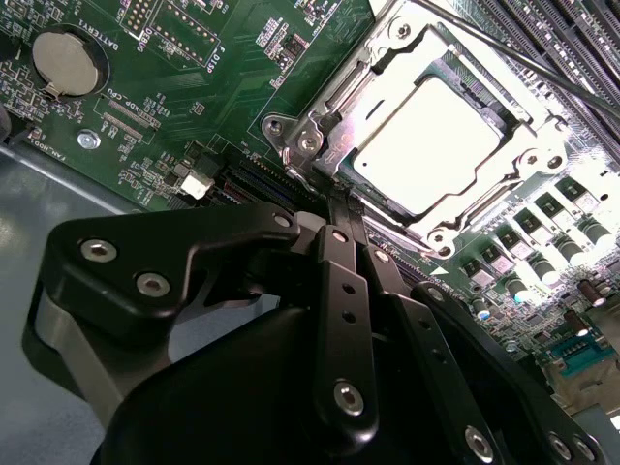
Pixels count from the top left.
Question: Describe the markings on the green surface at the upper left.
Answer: It has small white printed lettering and outlines, along with fine traces.

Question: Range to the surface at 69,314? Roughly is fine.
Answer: approximately 70 mm

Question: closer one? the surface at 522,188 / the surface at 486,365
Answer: the surface at 486,365

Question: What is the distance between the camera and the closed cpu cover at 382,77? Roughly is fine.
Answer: approximately 124 mm

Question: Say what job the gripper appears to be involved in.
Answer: It seems to be working on a computer motherboard, close to the processor socket.

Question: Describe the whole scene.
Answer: A black gripper with metal screws reaches over a green circuit board. A brightly lit processor socket with a metal frame sits near the top, with long dark slots at the upper right and a round coin battery at the upper left. A plain grey surface shows at the lower left.

